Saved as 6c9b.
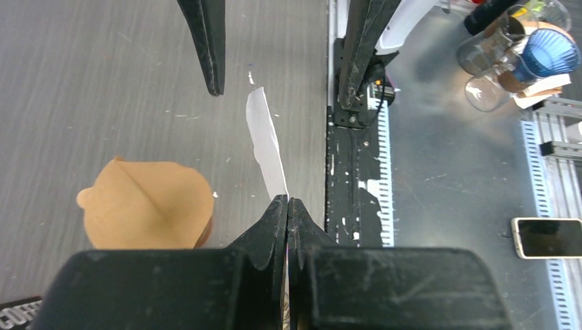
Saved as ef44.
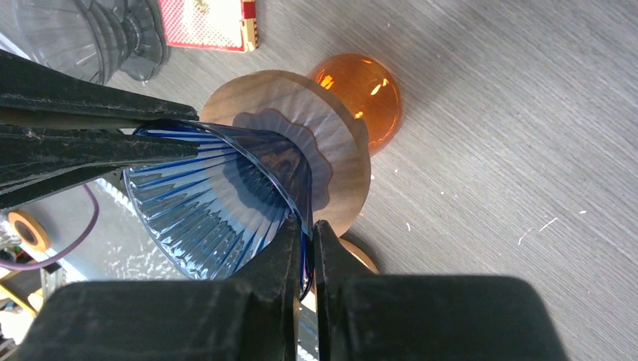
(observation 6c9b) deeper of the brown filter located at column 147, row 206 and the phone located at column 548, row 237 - the phone
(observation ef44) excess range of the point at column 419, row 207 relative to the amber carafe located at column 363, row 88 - 53 mm
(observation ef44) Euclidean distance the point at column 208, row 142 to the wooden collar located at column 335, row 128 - 59 mm
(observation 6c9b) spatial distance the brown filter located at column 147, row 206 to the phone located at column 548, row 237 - 740 mm
